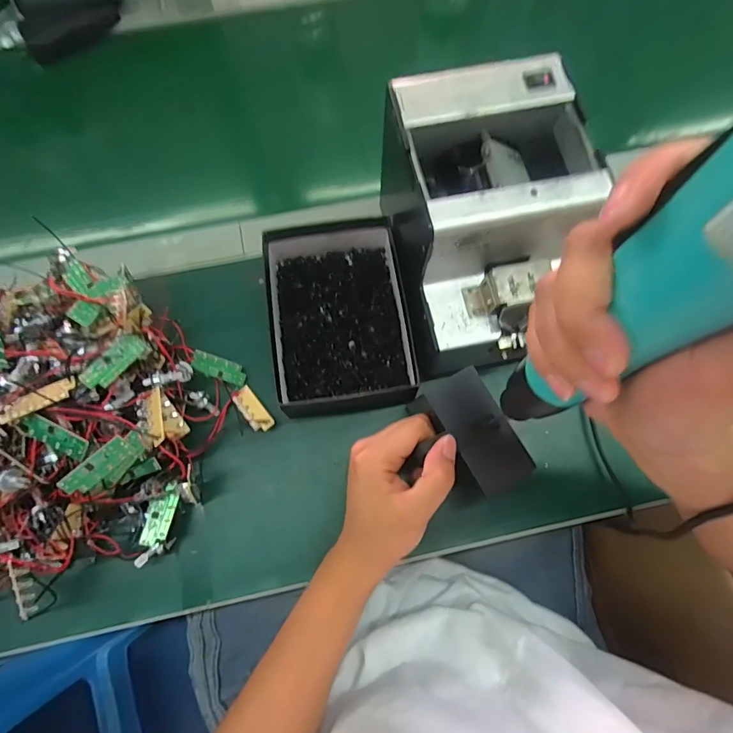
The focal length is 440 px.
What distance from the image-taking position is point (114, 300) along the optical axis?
342 millimetres

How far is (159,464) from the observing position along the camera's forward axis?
33.3 cm

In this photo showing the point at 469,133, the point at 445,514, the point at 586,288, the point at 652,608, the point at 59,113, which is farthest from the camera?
the point at 59,113

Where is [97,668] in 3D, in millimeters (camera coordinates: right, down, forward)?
(-496, 556, 812)

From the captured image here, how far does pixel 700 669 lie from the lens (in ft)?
1.413

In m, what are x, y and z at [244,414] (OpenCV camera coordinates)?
(-0.103, 0.041, 0.372)

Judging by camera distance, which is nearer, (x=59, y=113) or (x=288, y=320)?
(x=288, y=320)

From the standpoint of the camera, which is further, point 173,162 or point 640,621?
point 173,162

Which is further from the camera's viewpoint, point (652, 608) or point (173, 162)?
point (173, 162)

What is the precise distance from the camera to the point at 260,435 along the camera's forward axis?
0.376m

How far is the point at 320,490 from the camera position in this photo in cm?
36.9

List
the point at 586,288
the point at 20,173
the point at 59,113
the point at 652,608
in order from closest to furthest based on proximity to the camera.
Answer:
the point at 586,288, the point at 652,608, the point at 59,113, the point at 20,173

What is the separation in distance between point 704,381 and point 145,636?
1114 mm

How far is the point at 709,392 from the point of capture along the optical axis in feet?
0.468

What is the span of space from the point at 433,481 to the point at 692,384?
0.157 meters

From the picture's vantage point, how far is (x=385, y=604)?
458mm

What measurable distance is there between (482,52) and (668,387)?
28.76 inches

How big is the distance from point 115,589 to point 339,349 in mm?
272

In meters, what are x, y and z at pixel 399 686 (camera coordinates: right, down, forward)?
(0.026, 0.252, 0.347)

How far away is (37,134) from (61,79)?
0.133m

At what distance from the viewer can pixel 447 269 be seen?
0.333 m

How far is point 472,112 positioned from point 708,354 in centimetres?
23.2

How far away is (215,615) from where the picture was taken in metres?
0.496
